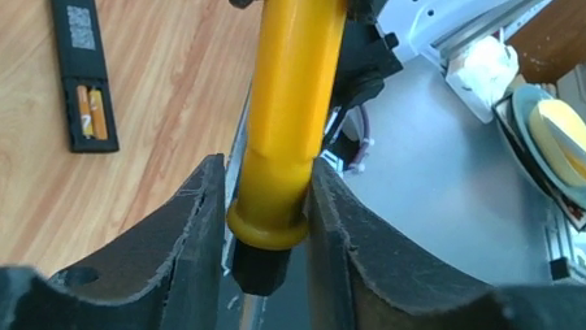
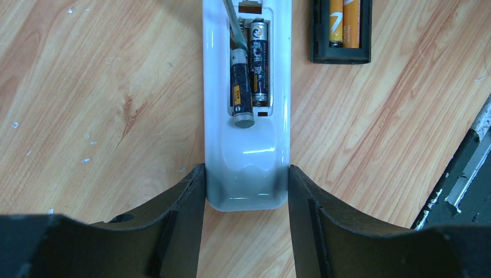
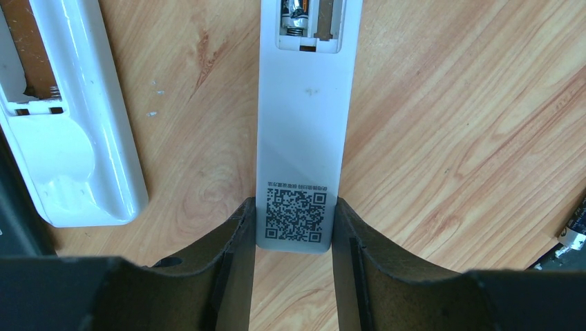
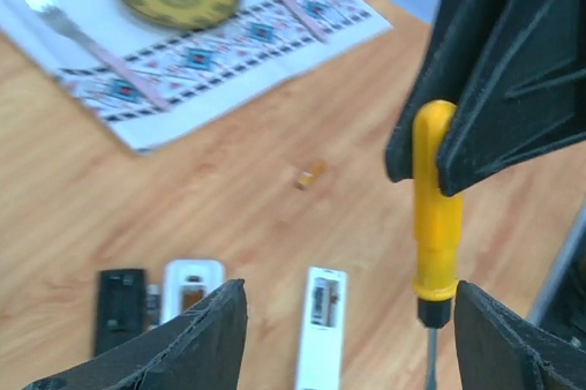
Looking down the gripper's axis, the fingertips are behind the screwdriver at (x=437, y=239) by 31 mm.
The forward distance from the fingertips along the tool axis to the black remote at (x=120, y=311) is 130 mm.
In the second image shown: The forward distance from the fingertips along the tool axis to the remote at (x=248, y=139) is 6 mm.
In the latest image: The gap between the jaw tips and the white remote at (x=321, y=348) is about 298 mm.
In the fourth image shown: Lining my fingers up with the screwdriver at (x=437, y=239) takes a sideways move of 31 mm right.
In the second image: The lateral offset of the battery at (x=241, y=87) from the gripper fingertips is 3 mm left.
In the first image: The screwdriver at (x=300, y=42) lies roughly 46 mm from the fingertips.
